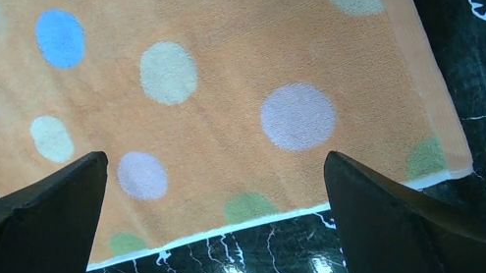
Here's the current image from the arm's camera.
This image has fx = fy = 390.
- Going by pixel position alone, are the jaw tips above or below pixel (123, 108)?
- In the image, the jaw tips are below pixel (123, 108).
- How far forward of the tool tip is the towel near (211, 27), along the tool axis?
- Something like 11.0 cm.
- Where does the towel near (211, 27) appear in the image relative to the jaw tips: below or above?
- The towel near (211, 27) appears above the jaw tips in the image.
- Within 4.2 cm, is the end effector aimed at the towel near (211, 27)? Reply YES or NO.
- YES
